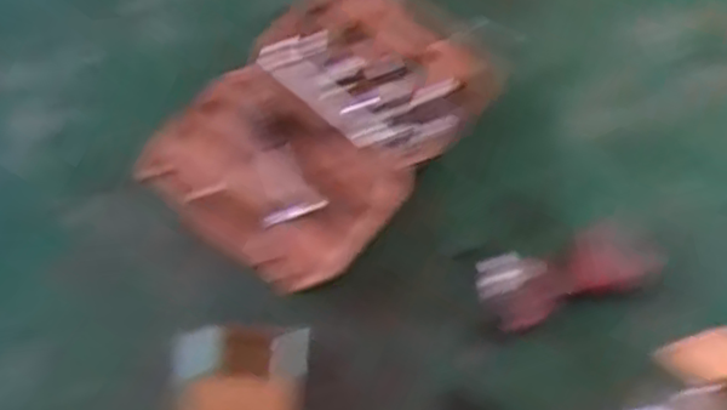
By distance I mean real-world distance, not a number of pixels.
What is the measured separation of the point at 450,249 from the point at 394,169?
180 millimetres

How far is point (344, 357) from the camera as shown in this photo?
1.27 metres

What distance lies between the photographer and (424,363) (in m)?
1.28

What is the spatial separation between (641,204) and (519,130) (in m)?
0.25

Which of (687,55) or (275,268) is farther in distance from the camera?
(687,55)

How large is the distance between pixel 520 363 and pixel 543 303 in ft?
0.35

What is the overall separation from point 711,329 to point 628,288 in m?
0.15

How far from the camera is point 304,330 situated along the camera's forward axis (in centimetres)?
126.5

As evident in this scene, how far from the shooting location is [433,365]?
4.210ft

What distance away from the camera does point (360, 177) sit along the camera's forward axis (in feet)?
4.59

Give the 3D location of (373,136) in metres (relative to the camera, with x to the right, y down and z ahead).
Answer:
(0.019, -0.123, 1.427)

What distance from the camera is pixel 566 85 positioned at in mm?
1477

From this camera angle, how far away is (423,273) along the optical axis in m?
1.31

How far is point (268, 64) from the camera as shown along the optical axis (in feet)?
4.77

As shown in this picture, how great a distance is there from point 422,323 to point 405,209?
0.19 metres

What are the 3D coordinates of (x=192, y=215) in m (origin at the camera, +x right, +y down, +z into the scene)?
(-0.284, 0.017, 1.320)

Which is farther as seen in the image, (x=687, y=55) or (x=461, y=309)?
(x=687, y=55)

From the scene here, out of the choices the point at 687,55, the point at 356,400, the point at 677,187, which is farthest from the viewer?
the point at 687,55

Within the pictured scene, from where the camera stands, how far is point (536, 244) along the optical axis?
1.35 m

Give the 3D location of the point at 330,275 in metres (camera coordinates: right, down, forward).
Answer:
(-0.056, 0.120, 1.345)

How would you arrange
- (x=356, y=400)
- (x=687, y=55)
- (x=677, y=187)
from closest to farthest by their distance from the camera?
(x=356, y=400) → (x=677, y=187) → (x=687, y=55)

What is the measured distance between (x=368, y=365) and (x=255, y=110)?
491mm

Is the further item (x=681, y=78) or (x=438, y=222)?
(x=681, y=78)
